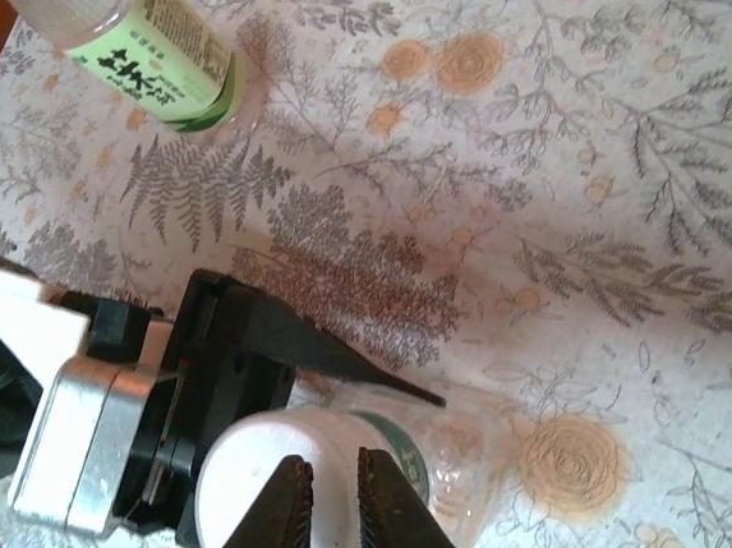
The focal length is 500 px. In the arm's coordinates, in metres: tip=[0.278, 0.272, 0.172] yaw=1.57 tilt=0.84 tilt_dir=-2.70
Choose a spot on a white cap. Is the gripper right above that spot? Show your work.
White cap: pixel (239, 465)
Where the gripper would land: (338, 477)
Gap right in the picture: about -0.022 m
Gap up in the picture: about 0.002 m
Picture right, in the arm's axes = (cos(yaw), sin(yaw)) = (cos(1.57), sin(1.57)) = (0.001, 1.000)
Picture up, in the arm's axes = (-sin(yaw), cos(yaw)) = (-1.000, 0.001)
Move = gap right * picture right + gap up * picture up = -0.022 * (0.001, 1.000) + 0.002 * (-1.000, 0.001) = (-0.002, -0.022) m
Target = tip + move = (0.278, 0.272) + (-0.002, -0.022) = (0.276, 0.250) m
Distance to move = sqrt((-0.002)^2 + (-0.022)^2) = 0.022 m
Lined up (within 0.02 m)? 0.022 >= 0.02, so no
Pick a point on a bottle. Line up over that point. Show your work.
Bottle: pixel (151, 47)
Where the gripper would land: (338, 477)
Gap right in the picture: about -0.128 m
Gap up in the picture: about 0.206 m
Picture right, in the arm's axes = (cos(yaw), sin(yaw)) = (cos(1.57), sin(1.57)) = (0.001, 1.000)
Picture up, in the arm's axes = (-sin(yaw), cos(yaw)) = (-1.000, 0.001)
Move = gap right * picture right + gap up * picture up = -0.128 * (0.001, 1.000) + 0.206 * (-1.000, 0.001) = (-0.206, -0.128) m
Target = tip + move = (0.278, 0.272) + (-0.206, -0.128) = (0.072, 0.144) m
Distance to move = sqrt((-0.206)^2 + (-0.128)^2) = 0.243 m
Lined up before the move (within 0.02 m)? 0.243 >= 0.02, so no
